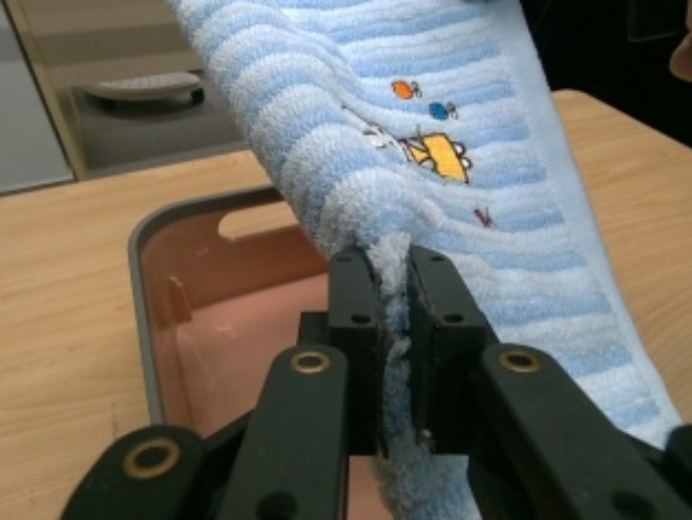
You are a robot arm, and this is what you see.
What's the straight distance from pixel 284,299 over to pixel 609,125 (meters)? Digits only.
0.493

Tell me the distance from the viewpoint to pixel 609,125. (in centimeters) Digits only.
60.5

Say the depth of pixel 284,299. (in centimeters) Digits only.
35.7

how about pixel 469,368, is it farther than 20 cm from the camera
No

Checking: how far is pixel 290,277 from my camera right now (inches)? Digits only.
14.4

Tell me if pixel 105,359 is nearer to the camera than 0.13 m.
No

